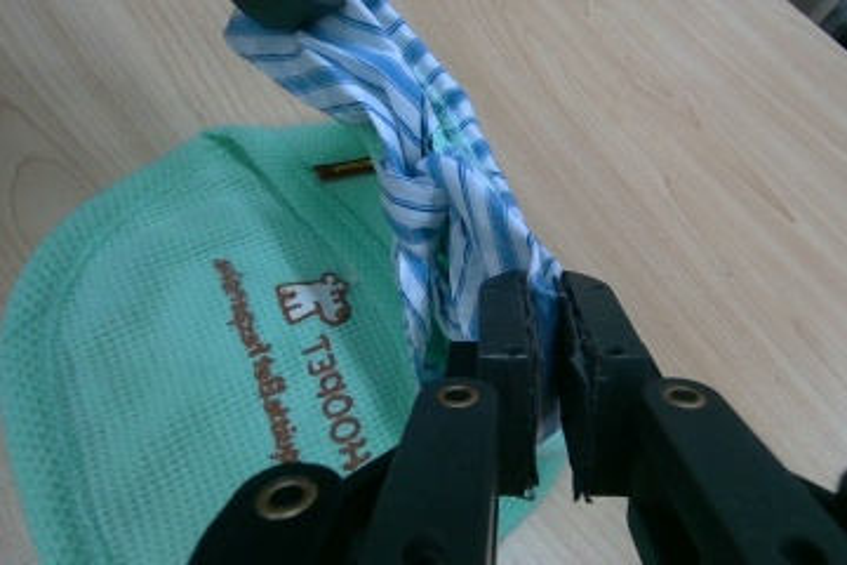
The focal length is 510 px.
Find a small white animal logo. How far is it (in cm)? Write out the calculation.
Position in the image: (309, 300)
Edges: (284, 311), (345, 296)
Apparent size = √((345 - 284)² + (311 - 296)²) = 63 px
Physical size ≈ 2.1 cm
Depth = focal length · physical size / apparent size = 510 · 2.1 / 63 = 17.0 cm
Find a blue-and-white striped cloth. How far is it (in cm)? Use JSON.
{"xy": [351, 64], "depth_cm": 10.5}
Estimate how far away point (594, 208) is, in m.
0.237
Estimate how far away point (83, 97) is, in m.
0.198
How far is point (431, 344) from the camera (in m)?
0.111
